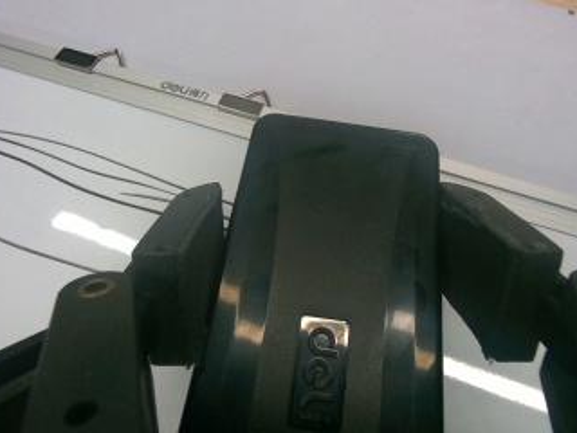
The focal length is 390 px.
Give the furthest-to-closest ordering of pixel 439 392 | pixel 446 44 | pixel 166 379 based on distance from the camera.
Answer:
pixel 446 44 > pixel 166 379 > pixel 439 392

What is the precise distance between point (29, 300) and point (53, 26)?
0.488 ft

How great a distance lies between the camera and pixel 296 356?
7.3 cm

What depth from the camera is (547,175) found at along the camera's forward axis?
168mm

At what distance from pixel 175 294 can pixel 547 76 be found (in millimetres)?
213

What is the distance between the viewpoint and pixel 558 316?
65mm

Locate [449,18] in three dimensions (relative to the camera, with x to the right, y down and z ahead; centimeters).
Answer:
(8.9, -10.8, 21.1)

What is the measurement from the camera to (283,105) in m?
0.184

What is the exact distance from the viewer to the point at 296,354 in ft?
0.240

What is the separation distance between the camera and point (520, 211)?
14.9cm

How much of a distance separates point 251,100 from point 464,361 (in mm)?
129

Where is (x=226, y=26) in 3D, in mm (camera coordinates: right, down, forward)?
(-33, -100, 206)

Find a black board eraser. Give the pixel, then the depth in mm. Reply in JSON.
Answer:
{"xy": [334, 208], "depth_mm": 87}

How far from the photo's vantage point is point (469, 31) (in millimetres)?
207

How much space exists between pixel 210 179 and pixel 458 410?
118 millimetres

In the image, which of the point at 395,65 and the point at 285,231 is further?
the point at 395,65

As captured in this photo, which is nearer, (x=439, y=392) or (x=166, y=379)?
(x=439, y=392)

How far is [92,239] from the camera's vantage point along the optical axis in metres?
0.144
